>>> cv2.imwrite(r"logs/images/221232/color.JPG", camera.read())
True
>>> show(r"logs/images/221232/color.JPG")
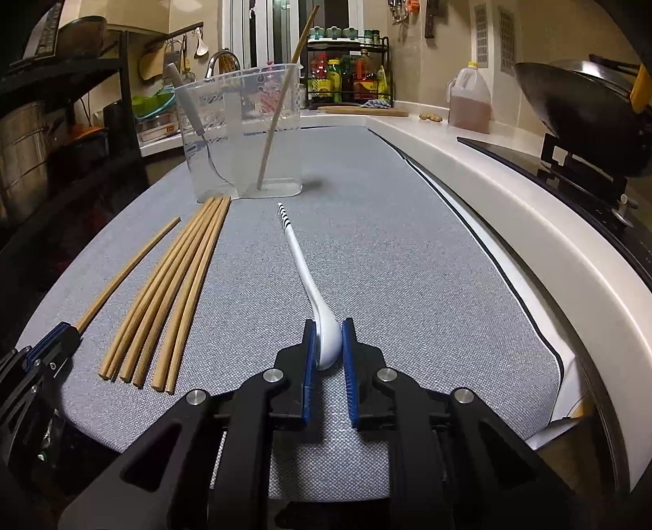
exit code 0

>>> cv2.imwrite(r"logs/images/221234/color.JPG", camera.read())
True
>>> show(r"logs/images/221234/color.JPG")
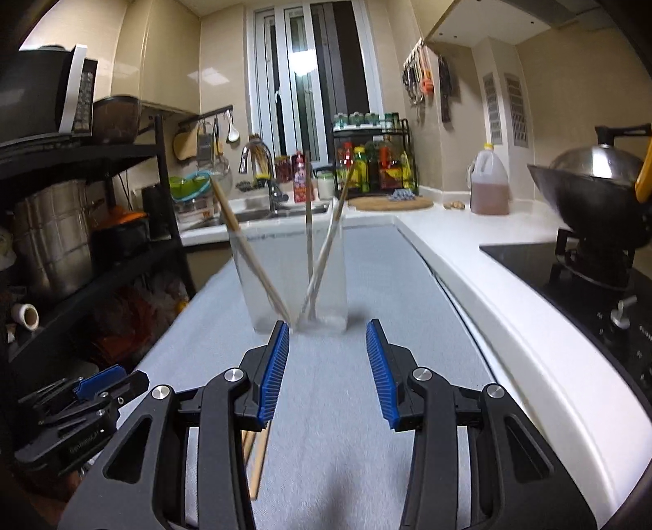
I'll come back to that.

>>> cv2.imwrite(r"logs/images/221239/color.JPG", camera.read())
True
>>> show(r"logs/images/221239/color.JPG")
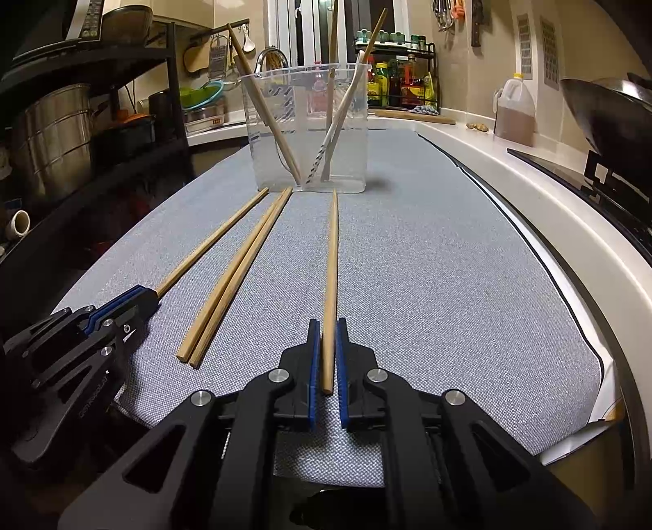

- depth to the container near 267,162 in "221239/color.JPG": 11.4 inches
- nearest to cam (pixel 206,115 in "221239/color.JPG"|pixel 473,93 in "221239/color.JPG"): pixel 473,93 in "221239/color.JPG"
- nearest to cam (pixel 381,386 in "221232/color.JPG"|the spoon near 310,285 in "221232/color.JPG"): pixel 381,386 in "221232/color.JPG"
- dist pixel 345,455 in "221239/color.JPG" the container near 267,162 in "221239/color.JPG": 11.9 inches
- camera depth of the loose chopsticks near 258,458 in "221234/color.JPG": 6.5 inches
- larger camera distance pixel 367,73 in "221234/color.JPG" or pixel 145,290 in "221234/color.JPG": pixel 367,73 in "221234/color.JPG"
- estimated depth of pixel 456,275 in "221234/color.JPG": 13.7 inches
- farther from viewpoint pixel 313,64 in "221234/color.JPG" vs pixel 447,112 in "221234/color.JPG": pixel 313,64 in "221234/color.JPG"
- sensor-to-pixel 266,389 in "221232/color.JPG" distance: 2.7 inches
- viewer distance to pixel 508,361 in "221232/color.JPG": 4.1 inches
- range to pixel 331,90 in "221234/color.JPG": 47.5 inches
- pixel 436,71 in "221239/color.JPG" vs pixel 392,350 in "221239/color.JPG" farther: pixel 436,71 in "221239/color.JPG"
